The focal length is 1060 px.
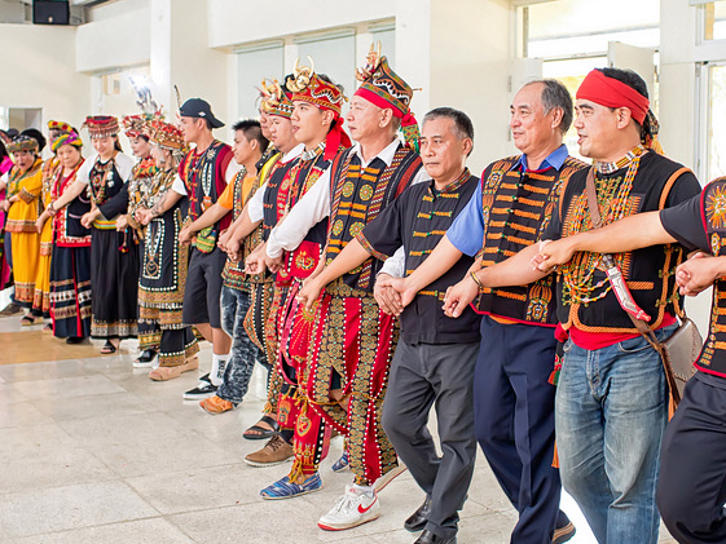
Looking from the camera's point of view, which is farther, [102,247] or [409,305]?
[102,247]

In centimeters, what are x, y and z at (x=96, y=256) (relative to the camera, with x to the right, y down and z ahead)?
(-196, -12, 787)

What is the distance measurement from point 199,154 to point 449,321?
344 cm

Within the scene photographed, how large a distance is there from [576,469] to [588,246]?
685mm

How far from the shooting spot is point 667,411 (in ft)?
9.99

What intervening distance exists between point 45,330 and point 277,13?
435 cm

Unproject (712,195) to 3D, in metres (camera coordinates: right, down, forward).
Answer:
(0.92, -0.20, 2.75)

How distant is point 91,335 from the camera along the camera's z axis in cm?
814

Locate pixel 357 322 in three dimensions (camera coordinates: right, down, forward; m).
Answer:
(-0.02, 0.20, 4.25)

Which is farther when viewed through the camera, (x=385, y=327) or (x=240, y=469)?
(x=240, y=469)

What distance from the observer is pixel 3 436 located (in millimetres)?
5710

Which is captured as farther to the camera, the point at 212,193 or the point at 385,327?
the point at 212,193

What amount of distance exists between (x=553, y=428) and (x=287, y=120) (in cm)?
256

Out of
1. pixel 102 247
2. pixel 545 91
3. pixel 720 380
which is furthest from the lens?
pixel 102 247

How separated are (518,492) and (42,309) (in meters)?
6.80

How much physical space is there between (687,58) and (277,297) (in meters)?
3.81

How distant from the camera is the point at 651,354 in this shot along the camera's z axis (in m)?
3.01

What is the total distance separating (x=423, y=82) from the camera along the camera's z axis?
837 centimetres

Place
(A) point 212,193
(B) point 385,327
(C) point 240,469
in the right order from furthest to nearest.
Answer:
(A) point 212,193
(C) point 240,469
(B) point 385,327

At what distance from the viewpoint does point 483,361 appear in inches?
140

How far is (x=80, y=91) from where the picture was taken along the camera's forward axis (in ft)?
60.0

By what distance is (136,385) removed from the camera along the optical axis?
701 cm

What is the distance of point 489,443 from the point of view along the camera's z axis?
3559 mm
